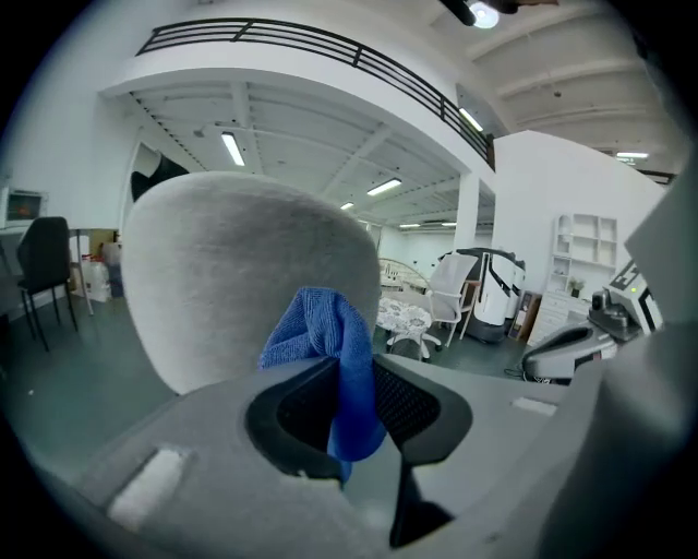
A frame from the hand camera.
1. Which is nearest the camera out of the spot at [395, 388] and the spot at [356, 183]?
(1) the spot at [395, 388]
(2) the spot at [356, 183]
(1) the spot at [395, 388]
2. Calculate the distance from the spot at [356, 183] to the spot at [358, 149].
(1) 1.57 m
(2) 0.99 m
(1) 1.57 m
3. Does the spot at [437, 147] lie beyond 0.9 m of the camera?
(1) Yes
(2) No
(1) Yes
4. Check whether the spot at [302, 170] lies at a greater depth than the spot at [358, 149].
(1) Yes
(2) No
(1) Yes
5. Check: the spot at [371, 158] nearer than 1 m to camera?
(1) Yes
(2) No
(2) No
